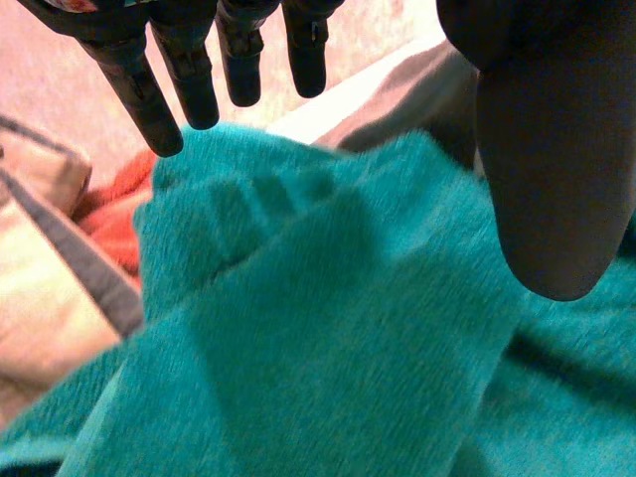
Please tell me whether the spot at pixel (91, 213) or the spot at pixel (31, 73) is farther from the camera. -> the spot at pixel (31, 73)
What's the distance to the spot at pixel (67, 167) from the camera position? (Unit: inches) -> 10.8 in
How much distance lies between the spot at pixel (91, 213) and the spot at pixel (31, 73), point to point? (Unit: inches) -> 16.0 in
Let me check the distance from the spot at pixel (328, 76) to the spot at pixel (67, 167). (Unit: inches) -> 21.3 in
